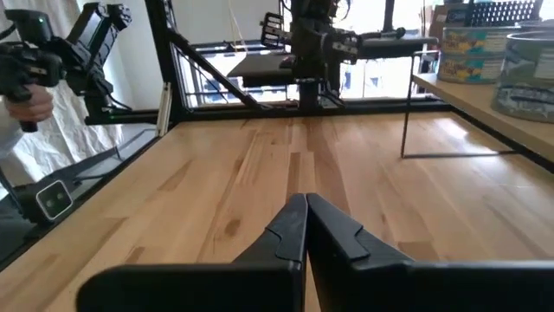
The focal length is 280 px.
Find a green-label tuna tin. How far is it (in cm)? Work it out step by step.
Pixel: (466, 40)
Opposite edges: (479, 28), (479, 55)
Size in the image = 55 − 28 = 27 px
Actual size ≈ 3.1 cm
Distance from the camera = focal length × actual size ÷ size in the image = 280 × 3.1 ÷ 27 = 32.1 cm
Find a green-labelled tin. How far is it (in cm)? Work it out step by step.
Pixel: (462, 69)
Opposite edges: (470, 57), (470, 83)
Size in the image = 83 − 57 = 26 px
Actual size ≈ 3.3 cm
Distance from the camera = focal length × actual size ÷ size in the image = 280 × 3.3 ÷ 26 = 35.5 cm
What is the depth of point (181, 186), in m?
0.46
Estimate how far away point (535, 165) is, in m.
0.45
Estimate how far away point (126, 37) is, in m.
2.52
